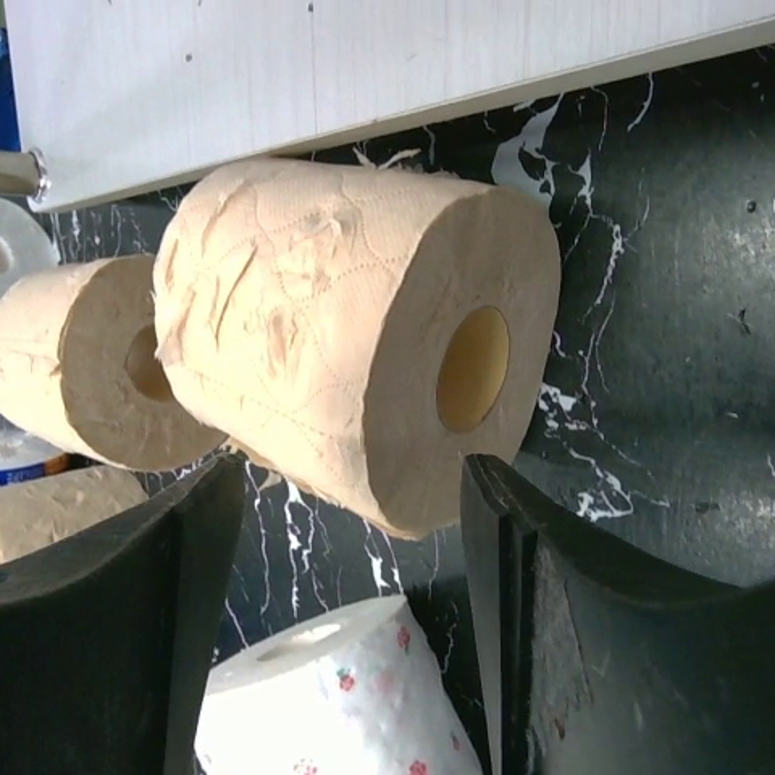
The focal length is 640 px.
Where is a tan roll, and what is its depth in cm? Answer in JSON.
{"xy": [354, 315], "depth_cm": 16.6}
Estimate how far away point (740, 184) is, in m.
0.188
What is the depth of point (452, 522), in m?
0.218
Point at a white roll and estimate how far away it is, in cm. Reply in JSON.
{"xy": [343, 693], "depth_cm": 23.6}
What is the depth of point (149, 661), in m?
0.085
